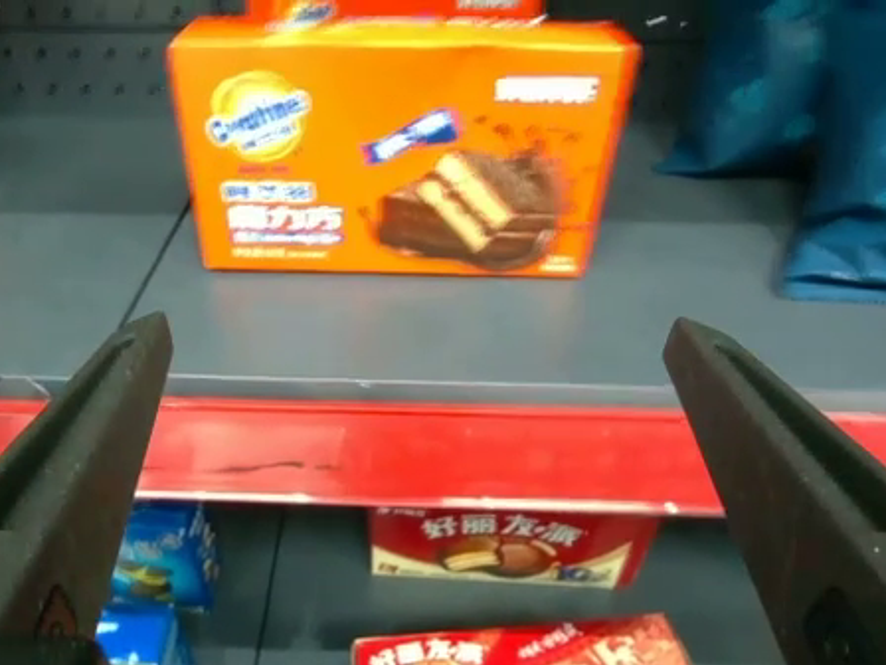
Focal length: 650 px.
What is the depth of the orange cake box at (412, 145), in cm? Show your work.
Real span ≈ 18.8 cm
Opposite edges: (182, 140), (613, 150)
Span in the image = √((613 − 182)² + (150 − 140)²) = 431 px
Depth = focal length × real span / span in the image = 650 × 18.8 / 431 = 28.4 cm
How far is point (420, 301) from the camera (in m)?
0.294
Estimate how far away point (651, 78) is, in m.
0.486
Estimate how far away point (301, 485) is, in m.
0.254
